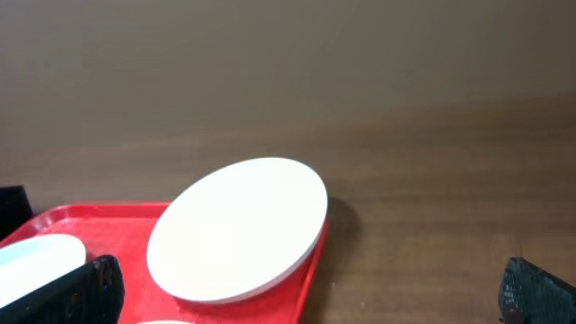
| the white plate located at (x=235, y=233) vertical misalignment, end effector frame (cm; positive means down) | 20 |
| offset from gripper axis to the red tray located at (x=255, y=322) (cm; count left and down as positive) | [5, 19] |
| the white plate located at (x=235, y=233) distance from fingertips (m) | 0.33 |
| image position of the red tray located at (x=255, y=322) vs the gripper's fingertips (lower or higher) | lower |
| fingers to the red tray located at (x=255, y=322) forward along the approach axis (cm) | 15 |
